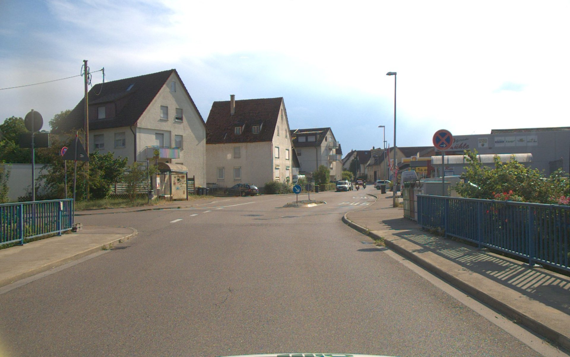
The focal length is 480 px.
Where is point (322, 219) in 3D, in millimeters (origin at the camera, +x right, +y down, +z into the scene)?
(1368, 1713, 19831)

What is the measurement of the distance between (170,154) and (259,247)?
36966 millimetres

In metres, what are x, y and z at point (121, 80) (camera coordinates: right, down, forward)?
(-18.27, -9.80, 52.00)

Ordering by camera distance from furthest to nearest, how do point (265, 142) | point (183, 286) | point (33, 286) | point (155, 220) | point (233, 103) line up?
point (233, 103) → point (265, 142) → point (155, 220) → point (33, 286) → point (183, 286)

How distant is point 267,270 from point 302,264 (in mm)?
893

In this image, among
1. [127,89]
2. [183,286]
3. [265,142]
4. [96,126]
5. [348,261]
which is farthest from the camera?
[265,142]

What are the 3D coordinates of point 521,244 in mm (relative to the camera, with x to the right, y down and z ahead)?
(4052, 1139, 8391)

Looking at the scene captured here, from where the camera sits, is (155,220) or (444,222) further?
(155,220)

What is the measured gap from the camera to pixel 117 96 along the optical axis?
156 ft

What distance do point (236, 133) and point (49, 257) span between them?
55.6m

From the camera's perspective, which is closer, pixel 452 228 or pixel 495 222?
pixel 495 222

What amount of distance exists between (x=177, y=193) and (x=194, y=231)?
2327cm

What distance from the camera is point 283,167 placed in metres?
68.0

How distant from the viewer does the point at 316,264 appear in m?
8.67

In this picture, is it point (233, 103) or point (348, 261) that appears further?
point (233, 103)

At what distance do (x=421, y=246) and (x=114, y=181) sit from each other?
2922 centimetres

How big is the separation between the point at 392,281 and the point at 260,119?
193ft

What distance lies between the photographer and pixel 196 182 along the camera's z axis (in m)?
50.4

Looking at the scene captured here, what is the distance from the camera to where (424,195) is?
14.0 meters

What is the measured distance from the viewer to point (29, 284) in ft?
24.8

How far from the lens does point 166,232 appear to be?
48.9 ft

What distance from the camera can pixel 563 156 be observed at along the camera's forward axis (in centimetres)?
3519

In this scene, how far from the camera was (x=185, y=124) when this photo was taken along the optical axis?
49.4 metres
